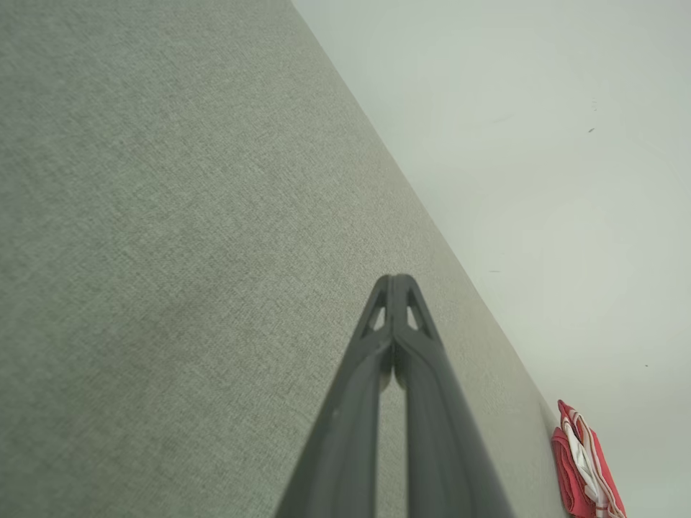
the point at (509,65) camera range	17.8 inches
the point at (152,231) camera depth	6.1 inches
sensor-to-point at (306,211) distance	8.9 inches
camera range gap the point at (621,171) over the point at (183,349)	13.1 inches
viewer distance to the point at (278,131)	9.3 inches
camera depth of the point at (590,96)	17.4 inches
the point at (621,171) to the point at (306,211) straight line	20.7 inches
